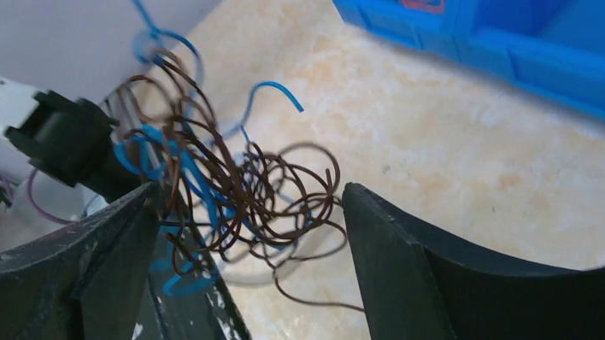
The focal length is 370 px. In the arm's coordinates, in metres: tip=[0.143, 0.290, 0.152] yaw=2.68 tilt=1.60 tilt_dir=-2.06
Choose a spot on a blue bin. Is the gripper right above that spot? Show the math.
Blue bin: at (529, 25)
Where the gripper would land: (379, 300)
Error right in the picture ≈ 0.163 m
Error up in the picture ≈ 0.164 m
Picture right, in the arm's axes = (cos(yaw), sin(yaw)) = (cos(2.68), sin(2.68)) = (-0.895, 0.445)
Picture up, in the arm's axes = (-sin(yaw), cos(yaw)) = (-0.445, -0.895)
Move = error right × picture right + error up × picture up = 0.163 × (-0.895, 0.445) + 0.164 × (-0.445, -0.895) = (-0.219, -0.074) m
New position = tip + move = (0.143, 0.290) + (-0.219, -0.074) = (-0.076, 0.216) m
Distance to move = √((-0.219)² + (-0.074)²) = 0.231 m
Lined up (within 0.02 m)? 0.231 ≥ 0.02, so no
